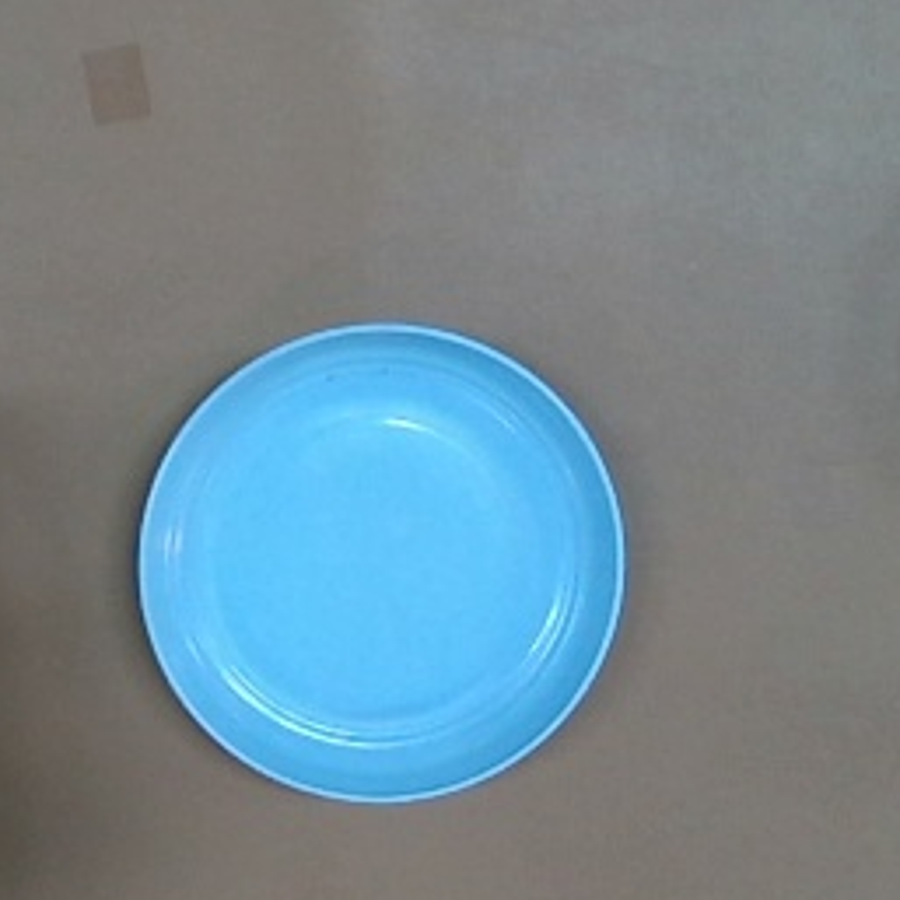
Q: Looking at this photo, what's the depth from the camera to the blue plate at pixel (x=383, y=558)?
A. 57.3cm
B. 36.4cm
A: A. 57.3cm
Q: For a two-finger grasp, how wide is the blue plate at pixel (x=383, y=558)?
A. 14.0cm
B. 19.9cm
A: B. 19.9cm
